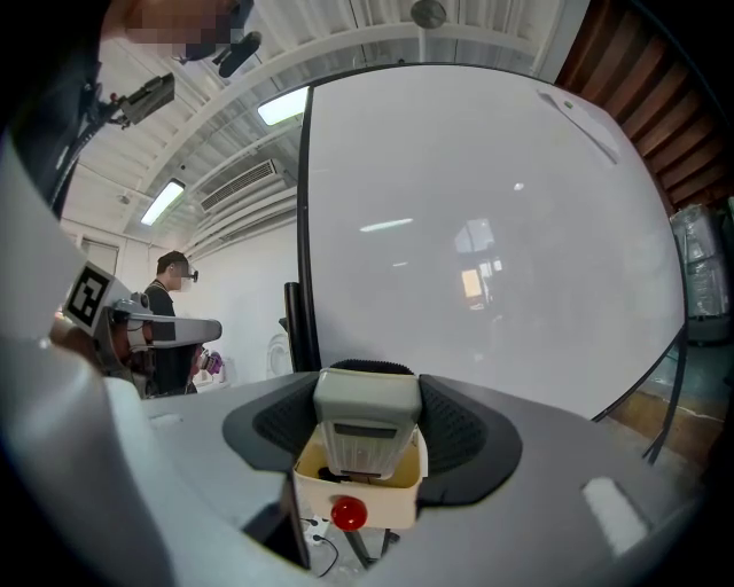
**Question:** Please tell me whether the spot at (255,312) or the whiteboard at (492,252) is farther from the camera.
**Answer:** The spot at (255,312).

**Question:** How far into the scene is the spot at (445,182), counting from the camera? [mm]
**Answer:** 204 millimetres.

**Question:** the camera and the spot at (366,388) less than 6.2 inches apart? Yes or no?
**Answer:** Yes.

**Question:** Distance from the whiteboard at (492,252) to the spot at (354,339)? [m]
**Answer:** 0.203 metres.

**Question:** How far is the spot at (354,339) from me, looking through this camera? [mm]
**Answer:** 208 millimetres.

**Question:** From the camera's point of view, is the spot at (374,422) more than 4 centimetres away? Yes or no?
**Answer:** Yes.

